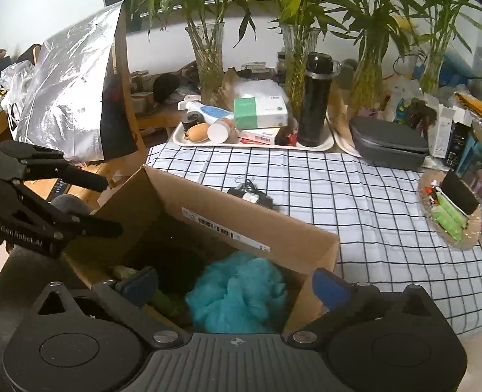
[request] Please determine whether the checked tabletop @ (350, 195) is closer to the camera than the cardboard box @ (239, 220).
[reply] No
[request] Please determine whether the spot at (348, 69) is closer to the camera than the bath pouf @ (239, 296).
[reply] No
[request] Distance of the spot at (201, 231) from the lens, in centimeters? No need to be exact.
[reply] ~32 centimeters
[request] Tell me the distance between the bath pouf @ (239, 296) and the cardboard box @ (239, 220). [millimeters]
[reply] ~84 millimeters
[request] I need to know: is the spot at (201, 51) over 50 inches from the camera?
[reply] No
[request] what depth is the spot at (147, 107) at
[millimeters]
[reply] ~959 millimeters
